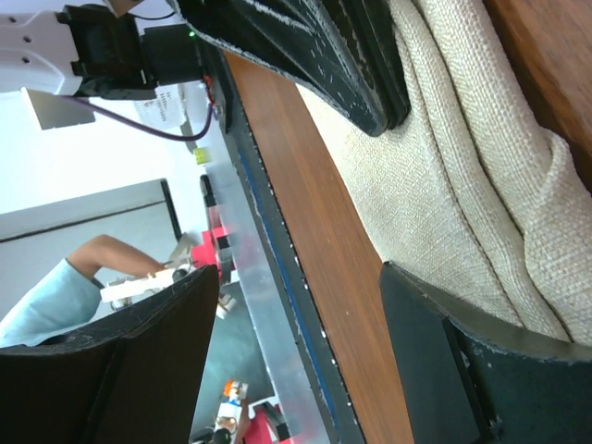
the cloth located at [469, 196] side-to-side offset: 4.3 cm to the right
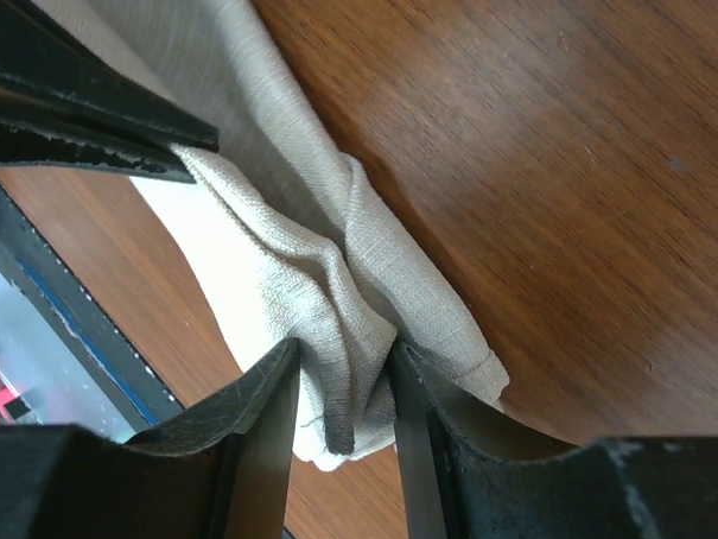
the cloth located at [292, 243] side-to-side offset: 1.3 cm to the left
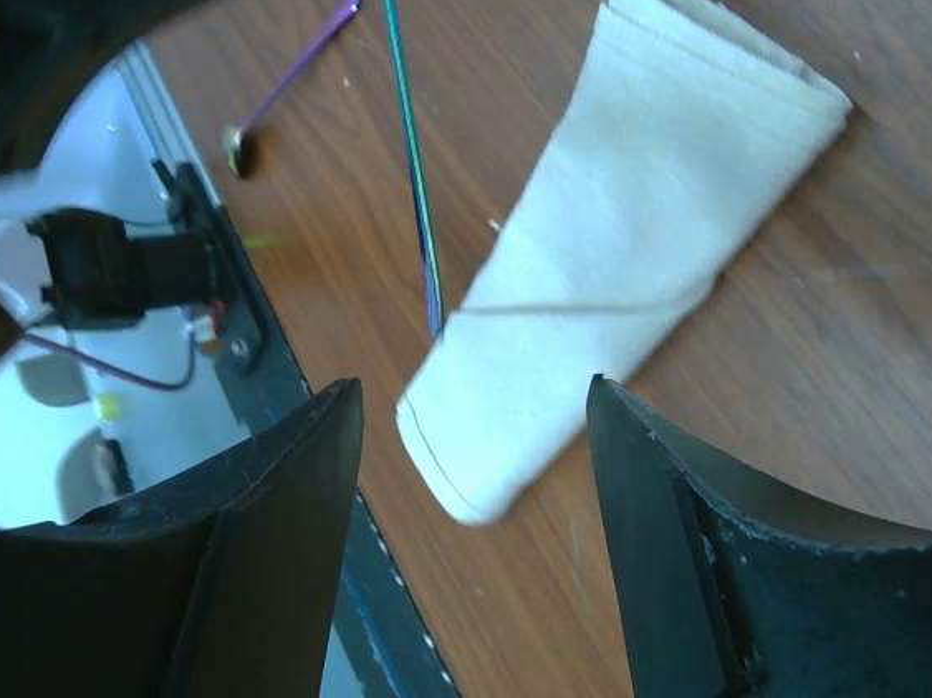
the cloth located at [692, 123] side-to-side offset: 7.0 cm to the right
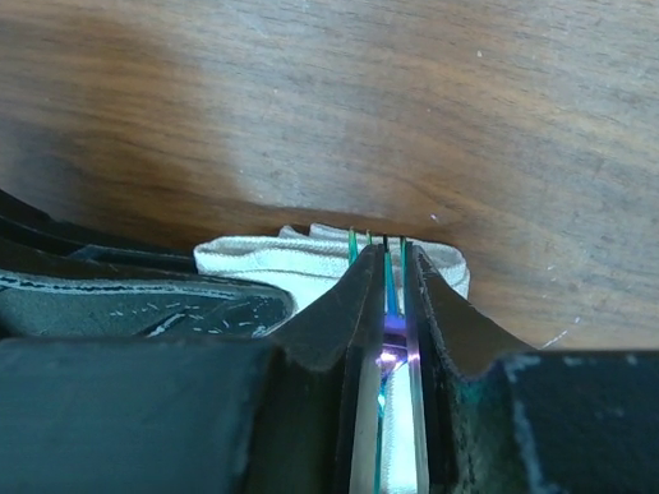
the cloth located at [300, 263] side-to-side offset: 3.1 cm to the left
